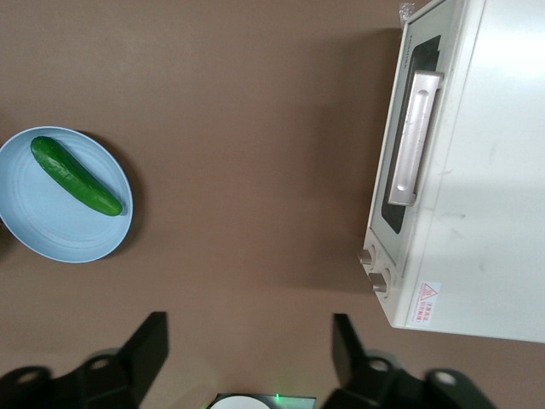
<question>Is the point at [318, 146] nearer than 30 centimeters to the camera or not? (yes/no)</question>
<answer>no</answer>
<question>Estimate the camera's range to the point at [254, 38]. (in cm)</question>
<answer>46.9 centimeters</answer>
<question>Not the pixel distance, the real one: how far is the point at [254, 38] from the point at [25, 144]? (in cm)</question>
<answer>38.3 centimeters</answer>
